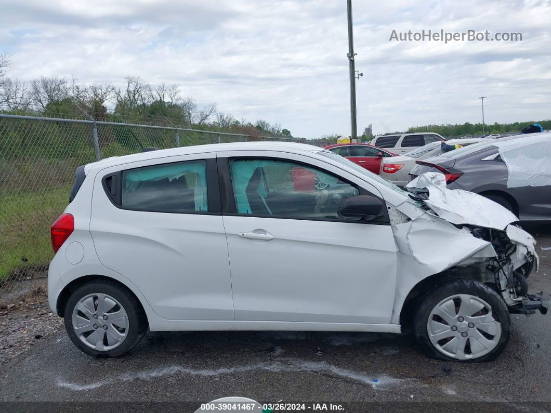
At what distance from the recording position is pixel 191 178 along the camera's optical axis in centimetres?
374

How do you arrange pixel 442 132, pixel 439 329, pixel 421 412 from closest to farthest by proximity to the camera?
pixel 421 412
pixel 439 329
pixel 442 132

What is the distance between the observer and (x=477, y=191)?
659 cm

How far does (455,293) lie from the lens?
3377 mm

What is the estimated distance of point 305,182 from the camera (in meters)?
3.64

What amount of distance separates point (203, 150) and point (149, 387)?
1.89 meters

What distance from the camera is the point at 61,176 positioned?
6.96 m

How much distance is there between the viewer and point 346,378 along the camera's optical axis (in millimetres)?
3344

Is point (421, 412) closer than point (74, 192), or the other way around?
point (421, 412)

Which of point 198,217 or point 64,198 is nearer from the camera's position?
point 198,217

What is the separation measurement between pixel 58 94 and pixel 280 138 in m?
8.88

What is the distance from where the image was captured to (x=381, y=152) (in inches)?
607

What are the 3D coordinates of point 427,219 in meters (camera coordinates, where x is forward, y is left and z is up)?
(3.47, -1.15, -0.10)

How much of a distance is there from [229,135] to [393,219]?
459 inches

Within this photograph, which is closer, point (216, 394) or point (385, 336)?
point (216, 394)

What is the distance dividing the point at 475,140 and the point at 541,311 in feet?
32.9

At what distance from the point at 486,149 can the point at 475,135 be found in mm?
45724

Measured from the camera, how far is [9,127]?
19.5 ft

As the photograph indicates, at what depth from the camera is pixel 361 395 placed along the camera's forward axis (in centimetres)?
312

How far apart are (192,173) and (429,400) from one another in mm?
2432

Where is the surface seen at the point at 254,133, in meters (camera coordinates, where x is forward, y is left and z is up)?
(18.31, 0.83, 2.92)

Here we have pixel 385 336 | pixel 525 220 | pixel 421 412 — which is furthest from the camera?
pixel 525 220

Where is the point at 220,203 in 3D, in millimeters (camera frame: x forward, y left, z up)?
(3619, 435, 25)
